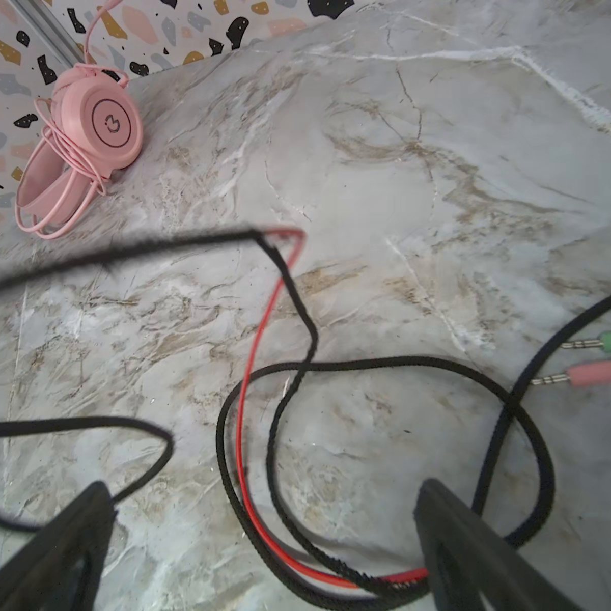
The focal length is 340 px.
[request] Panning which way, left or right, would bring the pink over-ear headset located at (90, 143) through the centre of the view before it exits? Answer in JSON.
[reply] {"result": "left"}
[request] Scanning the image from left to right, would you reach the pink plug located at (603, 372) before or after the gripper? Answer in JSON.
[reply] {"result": "after"}
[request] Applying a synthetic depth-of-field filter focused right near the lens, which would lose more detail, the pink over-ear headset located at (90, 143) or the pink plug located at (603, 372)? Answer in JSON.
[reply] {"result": "the pink over-ear headset"}
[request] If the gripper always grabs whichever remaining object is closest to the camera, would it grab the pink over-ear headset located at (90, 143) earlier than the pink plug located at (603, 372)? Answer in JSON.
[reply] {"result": "no"}
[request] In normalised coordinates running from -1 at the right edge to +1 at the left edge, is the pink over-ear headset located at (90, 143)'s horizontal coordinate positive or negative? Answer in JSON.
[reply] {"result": "positive"}
